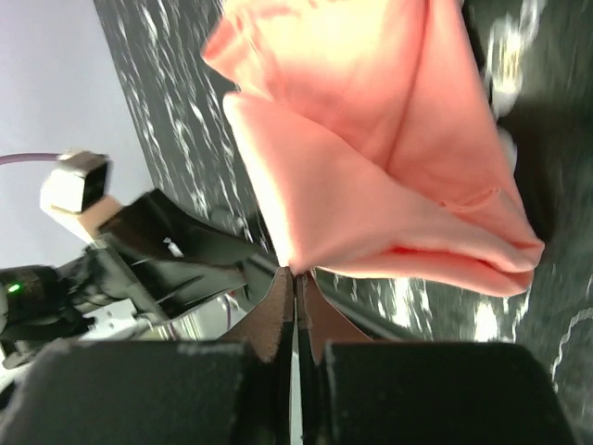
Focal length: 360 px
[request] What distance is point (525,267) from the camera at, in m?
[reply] 0.19m
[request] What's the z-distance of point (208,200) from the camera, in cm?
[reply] 58cm
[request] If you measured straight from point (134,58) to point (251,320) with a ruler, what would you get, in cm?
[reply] 63cm
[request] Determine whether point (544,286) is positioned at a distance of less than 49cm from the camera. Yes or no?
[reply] yes
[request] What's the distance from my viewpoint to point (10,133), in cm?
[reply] 64cm
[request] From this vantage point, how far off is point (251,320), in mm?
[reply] 90mm
